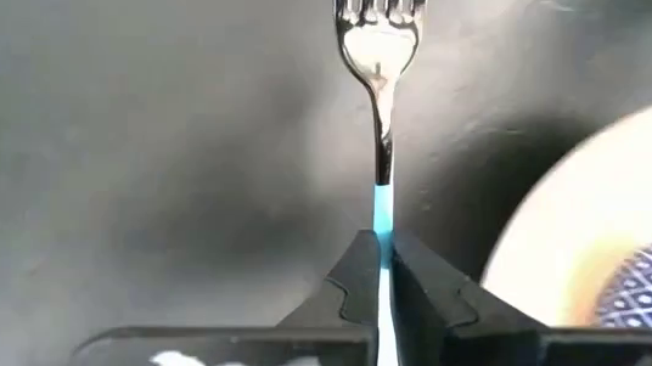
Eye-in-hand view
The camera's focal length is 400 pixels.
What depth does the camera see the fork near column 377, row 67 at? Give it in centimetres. The fork near column 377, row 67 has a depth from the camera of 9.4 centimetres.
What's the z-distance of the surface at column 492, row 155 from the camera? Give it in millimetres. The surface at column 492, row 155 appears at a camera distance of 171 millimetres.
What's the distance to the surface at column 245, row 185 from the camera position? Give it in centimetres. The distance from the camera to the surface at column 245, row 185 is 14.9 centimetres.
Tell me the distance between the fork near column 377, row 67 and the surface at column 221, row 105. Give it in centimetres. Going straight from the fork near column 377, row 67 to the surface at column 221, row 105 covers 7.1 centimetres.
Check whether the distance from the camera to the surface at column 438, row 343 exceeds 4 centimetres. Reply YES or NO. YES
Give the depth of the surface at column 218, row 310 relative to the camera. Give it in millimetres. The distance between the lens and the surface at column 218, row 310 is 150 millimetres.
